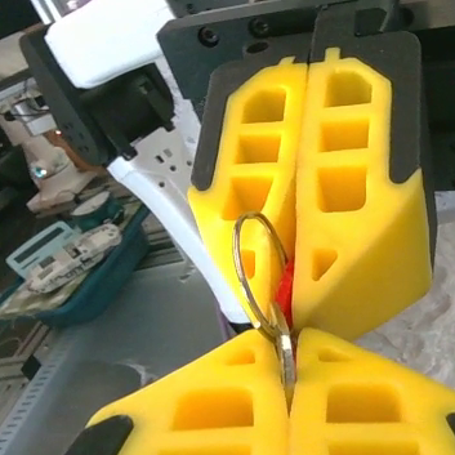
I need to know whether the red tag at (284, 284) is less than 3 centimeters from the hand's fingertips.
yes

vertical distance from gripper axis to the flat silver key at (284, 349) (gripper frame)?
1.0 centimeters up

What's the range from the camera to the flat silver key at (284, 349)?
roughly 8.2 centimeters

